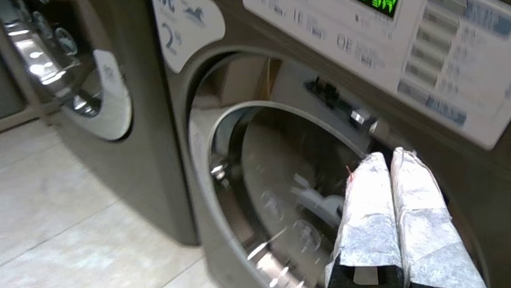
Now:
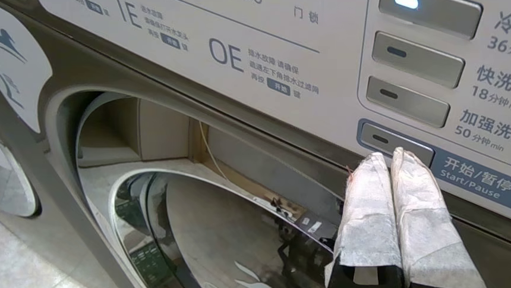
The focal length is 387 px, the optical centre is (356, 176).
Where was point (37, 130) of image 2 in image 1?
[177, 70]
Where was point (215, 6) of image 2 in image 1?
[346, 23]
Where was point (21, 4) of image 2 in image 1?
[224, 0]
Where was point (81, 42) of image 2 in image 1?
[257, 24]
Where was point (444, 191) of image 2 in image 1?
[431, 118]
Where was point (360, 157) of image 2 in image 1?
[396, 99]
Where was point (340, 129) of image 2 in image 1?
[389, 85]
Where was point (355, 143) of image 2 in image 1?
[395, 92]
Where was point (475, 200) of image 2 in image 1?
[444, 122]
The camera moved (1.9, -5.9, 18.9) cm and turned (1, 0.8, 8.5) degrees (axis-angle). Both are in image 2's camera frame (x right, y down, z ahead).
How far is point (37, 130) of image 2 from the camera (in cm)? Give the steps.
Match in image 1: (177, 70)
Lens distortion: small
Without the rotation = (177, 70) rotated by (-1, -0.8, -8.5) degrees = (158, 105)
Disparity in x = 158 - 37 = 121 px
Pixels from centre = 158 - 356 = -198 px
Depth = (focal length * move right - pixels from centre * move ahead) / disparity = (387 * 1.9 - (-198) * 18.9) / 121 = (735.3 - (-3742.2)) / 121 = 4477.5 / 121 = 37.0 cm
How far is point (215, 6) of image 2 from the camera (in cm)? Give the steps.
Match in image 1: (346, 23)
Lens distortion: small
Without the rotation = (346, 23) rotated by (-1, -0.8, -8.5) degrees = (319, 34)
Disparity in x = 319 - 215 = 104 px
Pixels from centre = 319 - 356 = -37 px
Depth = (focal length * move right - pixels from centre * move ahead) / disparity = (387 * 1.9 - (-37) * 18.9) / 104 = (735.3 - (-699.3)) / 104 = 1434.6 / 104 = 13.8 cm
